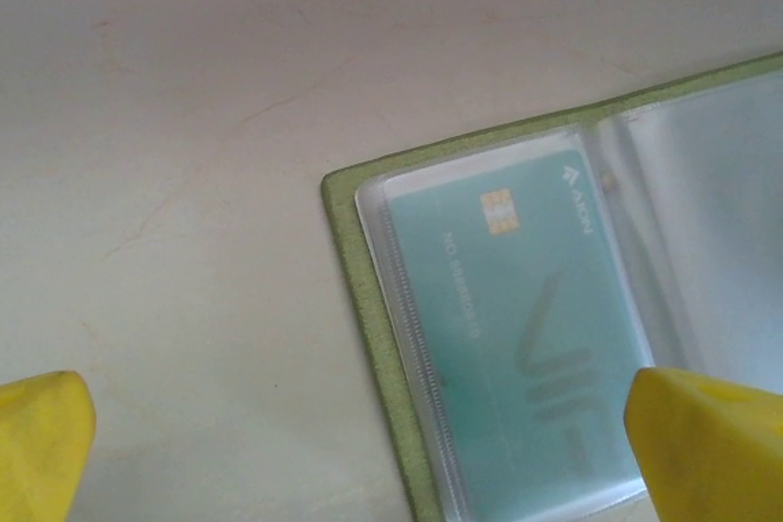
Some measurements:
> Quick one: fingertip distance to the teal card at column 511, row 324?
2.5 in.
